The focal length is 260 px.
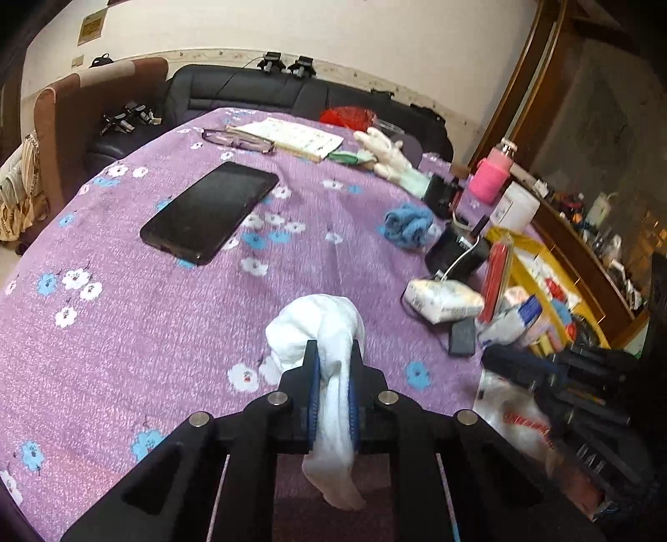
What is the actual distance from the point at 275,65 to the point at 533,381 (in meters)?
1.711

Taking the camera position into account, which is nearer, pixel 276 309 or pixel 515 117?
pixel 276 309

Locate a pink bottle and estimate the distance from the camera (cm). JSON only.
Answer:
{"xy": [490, 176], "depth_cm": 51.7}

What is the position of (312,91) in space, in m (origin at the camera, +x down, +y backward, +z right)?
(-1.055, -1.140, -0.114)

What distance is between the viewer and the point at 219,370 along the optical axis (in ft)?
0.431

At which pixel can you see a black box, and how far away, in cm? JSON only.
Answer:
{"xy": [455, 251], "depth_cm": 23.3}

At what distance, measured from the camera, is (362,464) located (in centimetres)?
11.6

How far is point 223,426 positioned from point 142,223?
0.205 meters

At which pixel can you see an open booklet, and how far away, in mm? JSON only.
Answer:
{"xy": [292, 134], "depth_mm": 457}

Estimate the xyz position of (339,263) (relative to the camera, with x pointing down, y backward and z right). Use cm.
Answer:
(-1.5, -22.7, 0.6)

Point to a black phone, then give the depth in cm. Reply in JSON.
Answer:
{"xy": [211, 212], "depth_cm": 21.0}

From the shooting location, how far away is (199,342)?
13.8 cm

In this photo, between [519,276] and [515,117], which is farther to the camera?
[515,117]

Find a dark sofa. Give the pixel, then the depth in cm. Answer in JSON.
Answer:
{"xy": [258, 89], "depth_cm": 106.7}

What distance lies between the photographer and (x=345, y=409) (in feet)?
0.286

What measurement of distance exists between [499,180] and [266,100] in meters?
1.222

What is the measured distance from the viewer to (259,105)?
3.683ft

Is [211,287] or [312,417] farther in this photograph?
[211,287]

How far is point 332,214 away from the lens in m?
0.279

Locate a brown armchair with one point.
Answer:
[84, 107]

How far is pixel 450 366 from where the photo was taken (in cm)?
18.4

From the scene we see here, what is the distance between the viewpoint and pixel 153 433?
9.0cm

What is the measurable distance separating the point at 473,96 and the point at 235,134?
1.875 metres
